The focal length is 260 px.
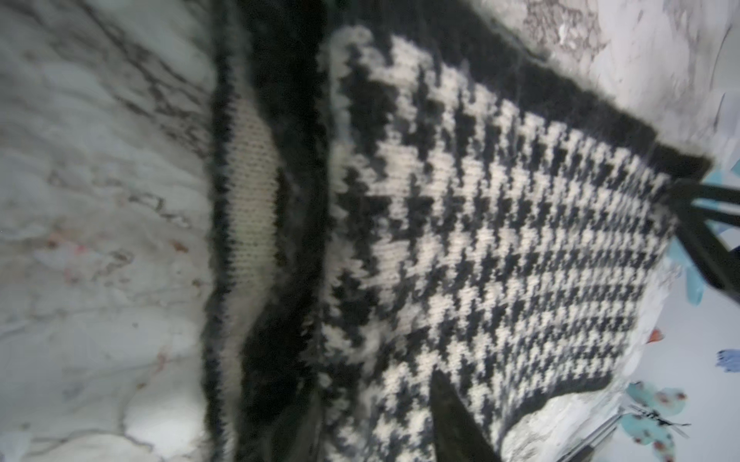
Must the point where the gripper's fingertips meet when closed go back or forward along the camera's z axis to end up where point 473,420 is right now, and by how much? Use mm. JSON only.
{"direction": "back", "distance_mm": 30}

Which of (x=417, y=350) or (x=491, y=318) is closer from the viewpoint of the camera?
(x=417, y=350)

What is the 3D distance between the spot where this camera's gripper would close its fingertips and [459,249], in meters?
0.06

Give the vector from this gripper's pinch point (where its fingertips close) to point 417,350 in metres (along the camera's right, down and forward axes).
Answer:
(0.018, -0.007, 0.009)

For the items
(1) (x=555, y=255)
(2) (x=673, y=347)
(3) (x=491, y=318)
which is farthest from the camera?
(2) (x=673, y=347)

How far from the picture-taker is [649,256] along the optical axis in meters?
0.23

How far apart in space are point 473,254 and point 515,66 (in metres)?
0.07

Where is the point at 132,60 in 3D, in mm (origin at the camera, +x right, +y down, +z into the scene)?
(-56, -38, 60)

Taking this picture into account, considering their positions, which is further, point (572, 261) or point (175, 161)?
point (572, 261)

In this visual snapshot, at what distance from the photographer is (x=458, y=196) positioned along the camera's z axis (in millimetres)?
95

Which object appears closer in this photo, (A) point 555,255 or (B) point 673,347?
(A) point 555,255

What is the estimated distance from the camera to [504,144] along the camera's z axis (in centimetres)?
10.4

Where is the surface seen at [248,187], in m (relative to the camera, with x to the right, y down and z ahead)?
(-0.038, -0.014, 0.079)

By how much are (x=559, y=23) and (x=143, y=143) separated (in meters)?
0.19

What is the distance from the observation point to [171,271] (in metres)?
0.07

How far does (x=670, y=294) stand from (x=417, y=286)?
2.614 feet

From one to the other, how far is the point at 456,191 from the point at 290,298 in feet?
0.23

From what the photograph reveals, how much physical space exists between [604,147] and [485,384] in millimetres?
144

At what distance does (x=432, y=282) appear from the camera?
0.325 feet

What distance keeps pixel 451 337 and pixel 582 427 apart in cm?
50.9

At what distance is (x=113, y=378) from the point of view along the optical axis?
75mm

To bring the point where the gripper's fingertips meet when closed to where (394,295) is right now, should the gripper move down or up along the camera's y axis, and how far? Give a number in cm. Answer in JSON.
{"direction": "up", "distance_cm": 3.1}

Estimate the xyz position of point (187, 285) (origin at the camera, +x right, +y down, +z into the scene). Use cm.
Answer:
(-5.6, 1.4, 7.8)

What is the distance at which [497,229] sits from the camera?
0.384ft

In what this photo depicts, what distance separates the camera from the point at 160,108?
6.5 cm

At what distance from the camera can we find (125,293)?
7.1 cm

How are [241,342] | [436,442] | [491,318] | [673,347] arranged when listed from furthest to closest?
[673,347] → [491,318] → [241,342] → [436,442]
